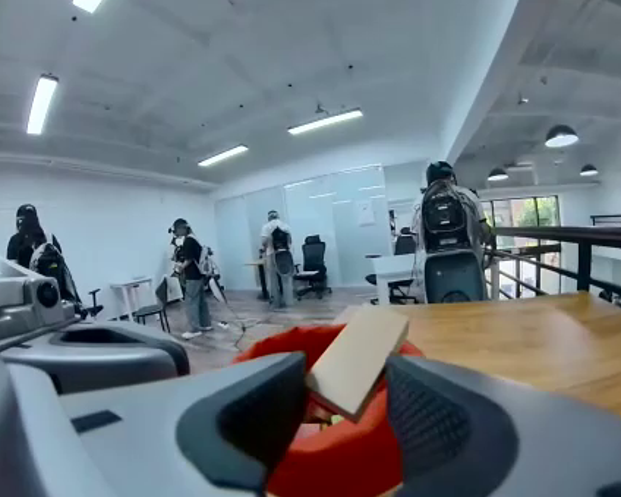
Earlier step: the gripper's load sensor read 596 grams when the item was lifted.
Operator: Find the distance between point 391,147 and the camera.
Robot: 3.70 m
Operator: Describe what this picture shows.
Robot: A gripper holds a tan block above something bright red beside a wooden tabletop, while several people wearing backpacks stand around a white-walled room.
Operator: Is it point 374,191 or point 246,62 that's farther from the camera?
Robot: Point 374,191
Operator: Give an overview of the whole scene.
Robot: The photo shows a bright indoor workspace with white walls, a high ceiling with strip lights, and a glass partition at the back. Several people wearing backpacks and headgear stand near desks and chairs. In the foreground, dark gripper fingers hold a tan block near a wooden surface and a bright red item.
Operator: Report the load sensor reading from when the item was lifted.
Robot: The load sensor read 596 grams.
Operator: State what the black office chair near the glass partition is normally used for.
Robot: Sitting at a desk
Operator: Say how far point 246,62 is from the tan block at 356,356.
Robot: 3.58 m
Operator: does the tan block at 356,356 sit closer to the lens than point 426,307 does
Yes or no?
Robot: Yes
